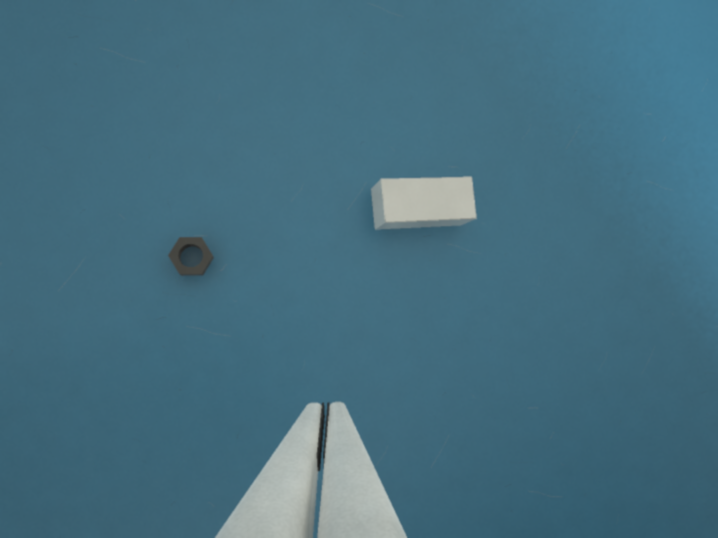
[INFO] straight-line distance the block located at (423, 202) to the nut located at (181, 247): 5.2 inches
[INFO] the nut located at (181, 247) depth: 10.0 inches
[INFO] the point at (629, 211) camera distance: 13.2 inches
